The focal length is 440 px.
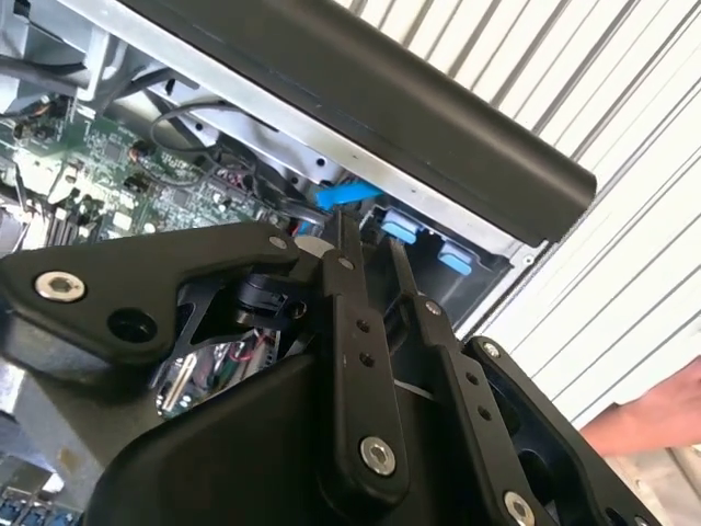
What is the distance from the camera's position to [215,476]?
0.198 feet

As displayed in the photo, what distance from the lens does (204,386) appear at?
0.35m

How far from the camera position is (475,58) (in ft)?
1.00

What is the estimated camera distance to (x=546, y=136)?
328 millimetres

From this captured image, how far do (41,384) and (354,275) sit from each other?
74 millimetres

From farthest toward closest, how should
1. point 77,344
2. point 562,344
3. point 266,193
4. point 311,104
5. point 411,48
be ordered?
point 562,344 → point 266,193 → point 411,48 → point 311,104 → point 77,344

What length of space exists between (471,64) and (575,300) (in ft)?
0.75

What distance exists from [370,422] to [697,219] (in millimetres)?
399

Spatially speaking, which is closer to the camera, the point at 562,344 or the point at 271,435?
the point at 271,435

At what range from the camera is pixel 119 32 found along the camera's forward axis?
15.6cm

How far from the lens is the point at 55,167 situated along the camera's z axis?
0.34m

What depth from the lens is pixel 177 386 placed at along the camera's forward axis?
430 mm

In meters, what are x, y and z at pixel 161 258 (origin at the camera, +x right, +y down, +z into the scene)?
(-0.037, -0.001, 0.086)

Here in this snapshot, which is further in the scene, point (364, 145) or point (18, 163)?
point (18, 163)

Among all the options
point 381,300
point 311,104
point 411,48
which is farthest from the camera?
point 411,48

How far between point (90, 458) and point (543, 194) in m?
0.17

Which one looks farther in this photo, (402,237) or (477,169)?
(402,237)

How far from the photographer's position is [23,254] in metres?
0.07

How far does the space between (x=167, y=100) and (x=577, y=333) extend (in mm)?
394

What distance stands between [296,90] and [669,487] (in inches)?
29.99

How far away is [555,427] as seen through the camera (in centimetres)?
9.7

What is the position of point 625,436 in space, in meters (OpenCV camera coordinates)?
(0.372, 0.236, 0.576)

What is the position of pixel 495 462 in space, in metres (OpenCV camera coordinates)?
(0.025, 0.035, 0.075)
